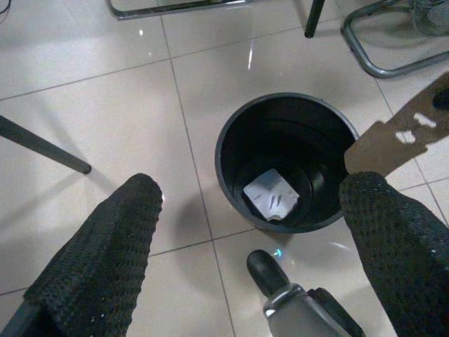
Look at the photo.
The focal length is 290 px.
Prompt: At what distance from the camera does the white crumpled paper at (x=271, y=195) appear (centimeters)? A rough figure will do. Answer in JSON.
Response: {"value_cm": 68}

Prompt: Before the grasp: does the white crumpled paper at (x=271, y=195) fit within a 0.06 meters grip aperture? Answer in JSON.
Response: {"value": false}

